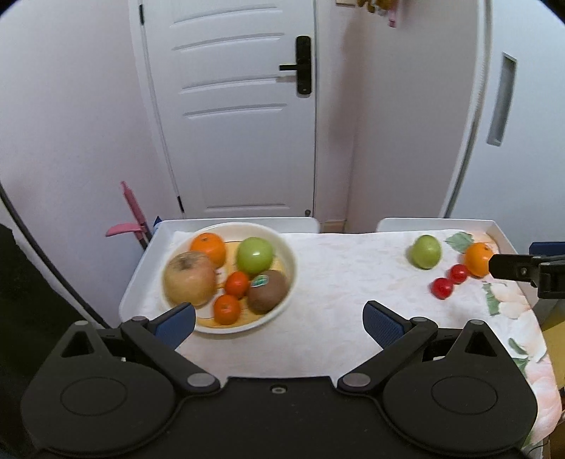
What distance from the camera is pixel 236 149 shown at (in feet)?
4.003

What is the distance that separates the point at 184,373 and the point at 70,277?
866 millimetres

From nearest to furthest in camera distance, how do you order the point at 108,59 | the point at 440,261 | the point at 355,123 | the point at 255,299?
the point at 255,299
the point at 440,261
the point at 108,59
the point at 355,123

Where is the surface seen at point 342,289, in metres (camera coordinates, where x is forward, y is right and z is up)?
(0.360, 0.089, -0.063)

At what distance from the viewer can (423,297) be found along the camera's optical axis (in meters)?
0.339

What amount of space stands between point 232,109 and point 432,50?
2.967 feet

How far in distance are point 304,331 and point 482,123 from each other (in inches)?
19.24

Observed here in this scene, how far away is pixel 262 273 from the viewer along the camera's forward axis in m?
0.337

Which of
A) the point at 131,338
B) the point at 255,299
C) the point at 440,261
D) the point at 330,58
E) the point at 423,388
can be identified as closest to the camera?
the point at 423,388

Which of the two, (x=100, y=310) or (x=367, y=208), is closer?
(x=100, y=310)

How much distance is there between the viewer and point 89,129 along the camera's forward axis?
68.3 cm

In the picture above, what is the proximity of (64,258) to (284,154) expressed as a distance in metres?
1.046

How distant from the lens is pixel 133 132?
98.2 centimetres

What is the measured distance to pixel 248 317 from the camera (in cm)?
32.5

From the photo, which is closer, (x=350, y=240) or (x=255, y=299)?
(x=255, y=299)

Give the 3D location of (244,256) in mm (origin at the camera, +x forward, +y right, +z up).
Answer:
(350, -46, -15)

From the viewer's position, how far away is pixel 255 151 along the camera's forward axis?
122.9 centimetres

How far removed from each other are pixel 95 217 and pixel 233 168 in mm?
730

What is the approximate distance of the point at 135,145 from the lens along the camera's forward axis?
1018 millimetres

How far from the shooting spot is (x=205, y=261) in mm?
318

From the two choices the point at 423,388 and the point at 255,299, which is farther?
the point at 255,299

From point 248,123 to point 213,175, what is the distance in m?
0.340

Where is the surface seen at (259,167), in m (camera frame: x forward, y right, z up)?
(1.290, -0.098, 0.386)
